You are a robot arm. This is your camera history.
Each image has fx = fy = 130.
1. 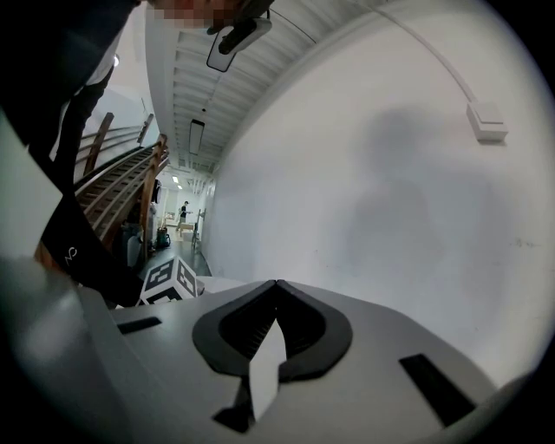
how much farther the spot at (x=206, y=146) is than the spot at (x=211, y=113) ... 1091 millimetres
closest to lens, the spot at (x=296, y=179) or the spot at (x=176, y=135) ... The spot at (x=296, y=179)
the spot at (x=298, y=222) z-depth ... 558 millimetres
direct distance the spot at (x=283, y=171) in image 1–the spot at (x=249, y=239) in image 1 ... 536 millimetres
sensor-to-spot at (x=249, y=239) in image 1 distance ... 939 millimetres
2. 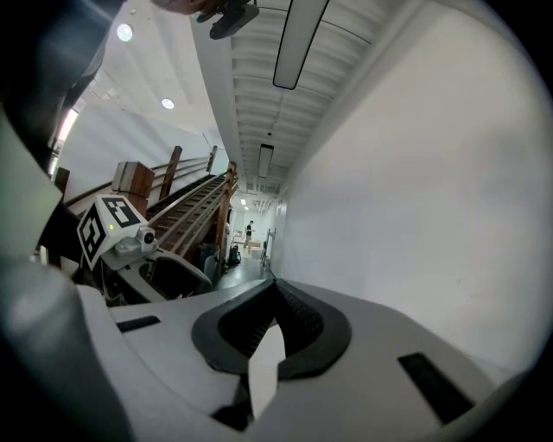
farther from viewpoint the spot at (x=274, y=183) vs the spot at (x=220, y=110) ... The spot at (x=274, y=183)
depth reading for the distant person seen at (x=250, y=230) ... 4160 millimetres
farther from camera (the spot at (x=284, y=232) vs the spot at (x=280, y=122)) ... The spot at (x=284, y=232)
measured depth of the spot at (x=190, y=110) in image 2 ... 2032 millimetres
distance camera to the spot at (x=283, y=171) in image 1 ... 694 millimetres
